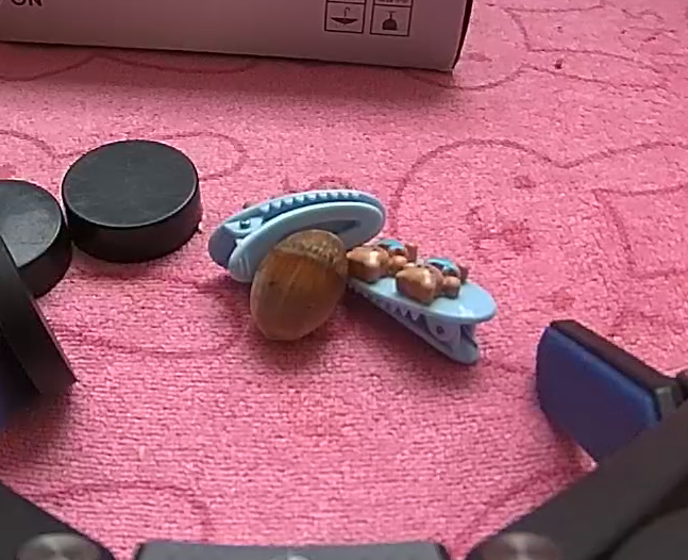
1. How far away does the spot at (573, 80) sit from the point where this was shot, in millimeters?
253 millimeters.
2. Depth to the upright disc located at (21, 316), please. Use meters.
0.119 meters.
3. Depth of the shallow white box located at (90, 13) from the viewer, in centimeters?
23.1 centimeters.
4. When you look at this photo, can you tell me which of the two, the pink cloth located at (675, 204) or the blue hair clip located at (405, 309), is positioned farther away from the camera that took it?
The pink cloth.
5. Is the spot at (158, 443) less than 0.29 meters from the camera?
Yes.
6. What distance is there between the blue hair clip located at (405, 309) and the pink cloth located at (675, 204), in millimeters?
95 millimeters.
